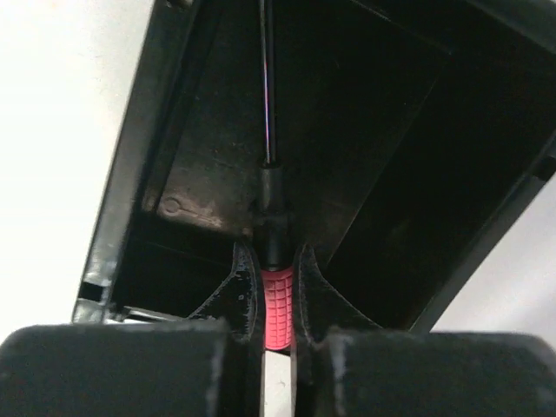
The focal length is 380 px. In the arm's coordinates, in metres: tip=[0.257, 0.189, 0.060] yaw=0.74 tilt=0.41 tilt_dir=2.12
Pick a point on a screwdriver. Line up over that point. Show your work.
Screwdriver: at (274, 218)
Going straight down, the gripper lands at: (273, 196)
Error right in the image ≈ -0.003 m
Error up in the image ≈ 0.025 m (measured in the arm's xy plane; from this camera angle, the point appears below the landing spot)
Image right, in the arm's axes = (cos(yaw), sin(yaw)) = (cos(0.74), sin(0.74)) = (0.738, 0.674)
Image up, in the arm's axes = (-sin(yaw), cos(yaw)) = (-0.674, 0.738)
Move = error right × image right + error up × image up = -0.003 × (0.738, 0.674) + 0.025 × (-0.674, 0.738) = (-0.019, 0.016) m
New position = tip + move = (0.257, 0.189) + (-0.019, 0.016) = (0.238, 0.205) m
Length of the move = √((-0.019)² + 0.016²) = 0.025 m
Lined up before the move (within 0.02 m)? 0.025 ≥ 0.02, so no
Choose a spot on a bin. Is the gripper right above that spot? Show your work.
Bin: at (132, 140)
Going straight down, the gripper lands at: (273, 196)
Error right in the image ≈ -0.043 m
Error up in the image ≈ 0.054 m
Image right, in the arm's axes = (cos(yaw), sin(yaw)) = (cos(0.74), sin(0.74)) = (0.738, 0.674)
Image up, in the arm's axes = (-sin(yaw), cos(yaw)) = (-0.674, 0.738)
Move = error right × image right + error up × image up = -0.043 × (0.738, 0.674) + 0.054 × (-0.674, 0.738) = (-0.068, 0.011) m
New position = tip + move = (0.257, 0.189) + (-0.068, 0.011) = (0.189, 0.200) m
Length of the move = √((-0.068)² + 0.011²) = 0.069 m
Lined up (within 0.02 m)? 0.069 ≥ 0.02, so no
